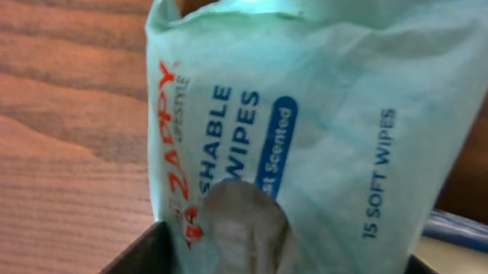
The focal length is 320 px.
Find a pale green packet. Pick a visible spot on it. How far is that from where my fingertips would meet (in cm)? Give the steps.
Where the fingertips would meet: at (252, 247), depth ≈ 9.5 cm
Pale green packet: at (319, 78), depth ≈ 7.0 cm
Ahead = object depth − fingertip depth = 7.0 − 9.5 = -2.5 cm
Right of the fingertips ≈ 1.5 cm
Down from the fingertips ≈ -4.7 cm
Straight-line distance = √(ahead² + right² + down²) = √((-2.5)² + 1.5² + (-4.7)²) = 5.5 cm
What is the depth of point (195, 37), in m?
0.075
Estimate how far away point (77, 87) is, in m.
0.101
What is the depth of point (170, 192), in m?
0.074
